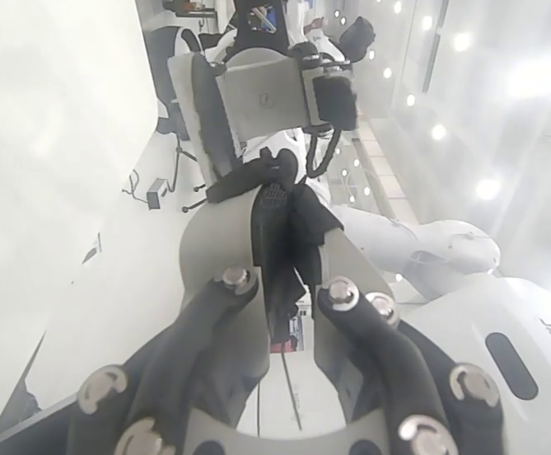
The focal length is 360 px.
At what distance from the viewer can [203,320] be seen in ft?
0.284

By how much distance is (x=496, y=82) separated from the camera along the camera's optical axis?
15.396ft

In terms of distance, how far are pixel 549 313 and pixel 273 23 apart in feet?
1.356

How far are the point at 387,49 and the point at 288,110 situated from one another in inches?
272.85

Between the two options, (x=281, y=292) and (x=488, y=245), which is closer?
(x=281, y=292)

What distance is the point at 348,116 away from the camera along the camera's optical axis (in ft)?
0.614

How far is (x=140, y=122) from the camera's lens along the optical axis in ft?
2.181

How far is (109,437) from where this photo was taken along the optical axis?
70 mm

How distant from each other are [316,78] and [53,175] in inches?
13.98

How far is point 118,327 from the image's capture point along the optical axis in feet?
7.280

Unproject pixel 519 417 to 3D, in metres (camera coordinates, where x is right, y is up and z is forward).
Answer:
(0.227, -0.173, 0.342)

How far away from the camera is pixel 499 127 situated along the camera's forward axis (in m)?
4.747

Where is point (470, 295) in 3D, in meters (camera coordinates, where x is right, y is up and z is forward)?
(0.248, -0.083, 0.456)

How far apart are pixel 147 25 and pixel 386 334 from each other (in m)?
2.882

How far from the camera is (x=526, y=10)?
4.152 meters

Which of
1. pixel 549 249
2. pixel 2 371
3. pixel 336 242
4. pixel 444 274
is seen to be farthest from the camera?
pixel 549 249

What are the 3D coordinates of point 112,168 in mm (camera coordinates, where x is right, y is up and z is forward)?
(-240, 91, 556)

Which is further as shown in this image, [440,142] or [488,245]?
[440,142]

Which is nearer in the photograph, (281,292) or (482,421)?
(482,421)

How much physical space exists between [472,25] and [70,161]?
20.270ft

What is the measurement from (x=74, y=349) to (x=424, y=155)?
581.3 centimetres

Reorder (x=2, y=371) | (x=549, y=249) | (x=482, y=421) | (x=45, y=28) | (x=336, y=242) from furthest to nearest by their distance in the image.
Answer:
(x=549, y=249) → (x=45, y=28) → (x=2, y=371) → (x=336, y=242) → (x=482, y=421)

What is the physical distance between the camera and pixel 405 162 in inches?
241.90
